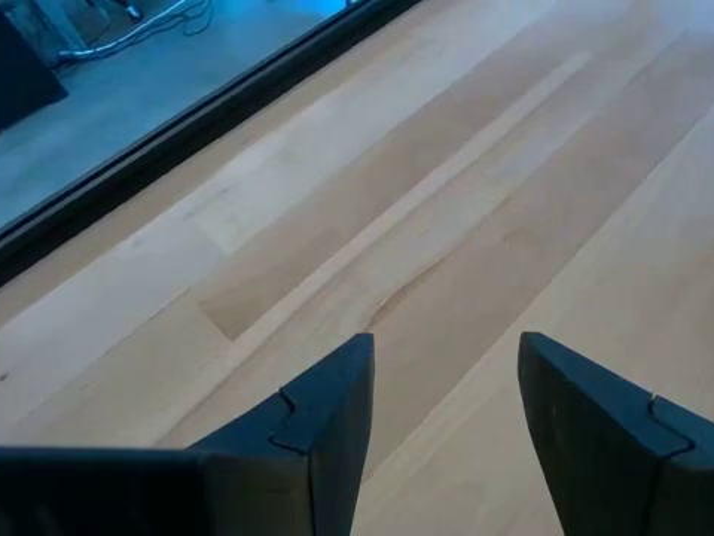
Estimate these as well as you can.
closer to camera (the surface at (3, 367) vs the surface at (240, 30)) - the surface at (3, 367)
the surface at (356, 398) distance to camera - 0.079 meters
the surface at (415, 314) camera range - 0.224 meters
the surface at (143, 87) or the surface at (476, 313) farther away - the surface at (143, 87)
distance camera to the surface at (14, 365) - 0.259 meters
